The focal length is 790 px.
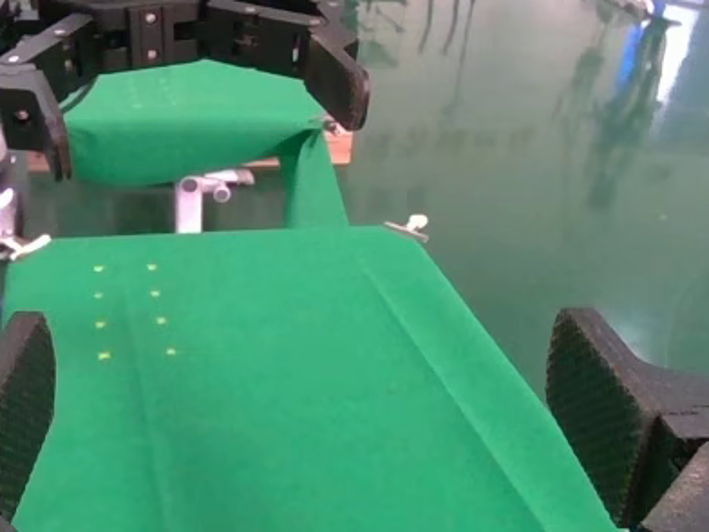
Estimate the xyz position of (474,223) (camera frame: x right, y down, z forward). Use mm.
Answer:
(334, -120, 2323)

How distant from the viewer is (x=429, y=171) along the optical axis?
2575 millimetres

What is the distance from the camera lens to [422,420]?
2.627 ft

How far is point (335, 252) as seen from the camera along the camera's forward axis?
1061 mm

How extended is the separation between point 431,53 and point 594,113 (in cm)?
83.3

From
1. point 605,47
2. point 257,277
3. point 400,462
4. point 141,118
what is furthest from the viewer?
point 605,47

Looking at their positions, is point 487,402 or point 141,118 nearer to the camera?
point 487,402

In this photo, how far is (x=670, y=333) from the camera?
1934mm

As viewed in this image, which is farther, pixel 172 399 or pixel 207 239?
pixel 207 239

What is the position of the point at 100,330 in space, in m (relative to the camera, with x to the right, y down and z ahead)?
(-0.288, 0.073, 0.863)

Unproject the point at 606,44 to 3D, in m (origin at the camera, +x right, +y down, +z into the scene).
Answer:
(1.146, -1.021, 3.840)

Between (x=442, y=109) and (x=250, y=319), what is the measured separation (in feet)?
7.43

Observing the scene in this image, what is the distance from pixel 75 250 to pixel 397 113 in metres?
2.10

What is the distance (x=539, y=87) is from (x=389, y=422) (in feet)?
8.98

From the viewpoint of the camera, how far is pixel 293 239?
3.554 ft

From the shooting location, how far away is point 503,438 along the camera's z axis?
2.602ft

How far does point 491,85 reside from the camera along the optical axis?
326.6cm

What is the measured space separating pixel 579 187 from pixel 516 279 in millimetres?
620

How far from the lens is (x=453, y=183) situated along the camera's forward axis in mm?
2520

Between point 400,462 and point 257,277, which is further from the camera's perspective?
point 257,277

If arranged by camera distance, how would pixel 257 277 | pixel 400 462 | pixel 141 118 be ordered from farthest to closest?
1. pixel 141 118
2. pixel 257 277
3. pixel 400 462

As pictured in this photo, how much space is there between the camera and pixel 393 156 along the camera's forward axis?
2664 mm

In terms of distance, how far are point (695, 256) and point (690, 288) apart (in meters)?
0.18
